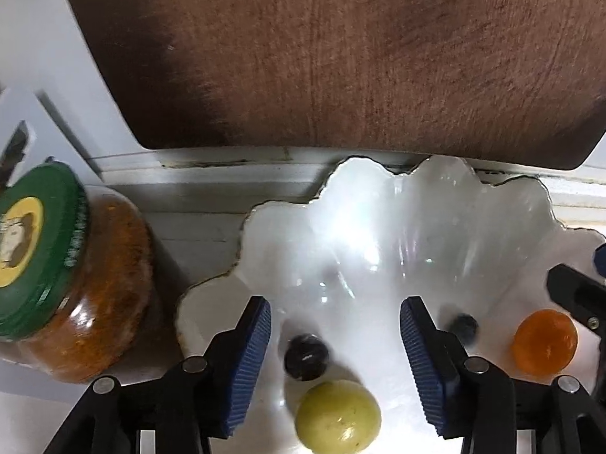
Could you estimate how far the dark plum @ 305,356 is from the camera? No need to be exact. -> 17 centimeters
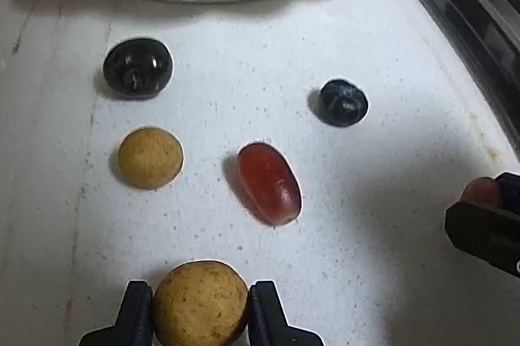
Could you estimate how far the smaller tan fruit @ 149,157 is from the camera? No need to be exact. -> 15 centimeters
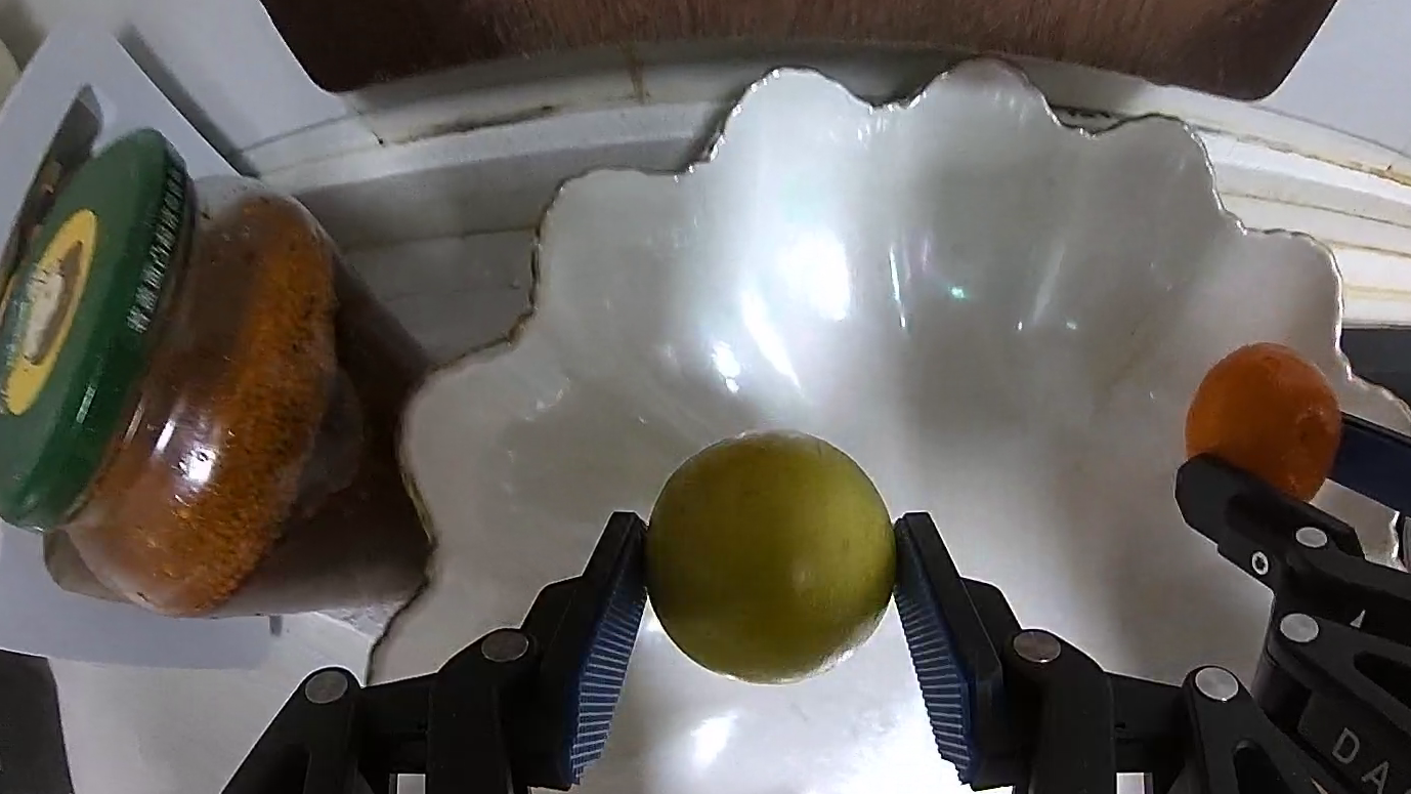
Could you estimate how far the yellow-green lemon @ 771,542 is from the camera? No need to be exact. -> 9 centimeters
